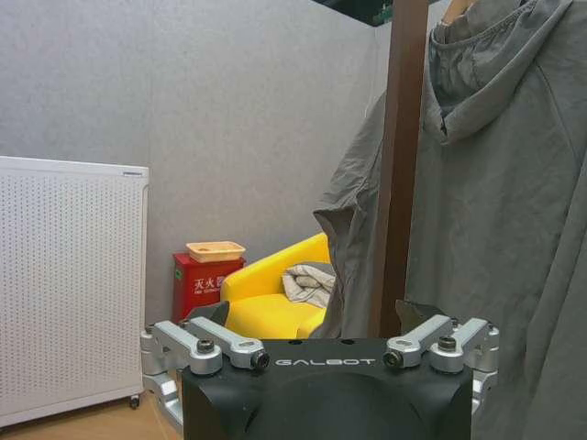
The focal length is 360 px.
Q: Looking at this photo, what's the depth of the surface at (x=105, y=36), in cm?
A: Approximately 167.7 centimeters
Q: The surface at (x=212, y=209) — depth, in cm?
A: Approximately 208.2 centimeters
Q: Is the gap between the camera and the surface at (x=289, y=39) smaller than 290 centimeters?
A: Yes
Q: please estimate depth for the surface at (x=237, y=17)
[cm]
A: Approximately 200.3 centimeters
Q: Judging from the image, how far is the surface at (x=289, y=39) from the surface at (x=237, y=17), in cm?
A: Approximately 35.2 centimeters
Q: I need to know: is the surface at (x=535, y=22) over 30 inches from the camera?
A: No
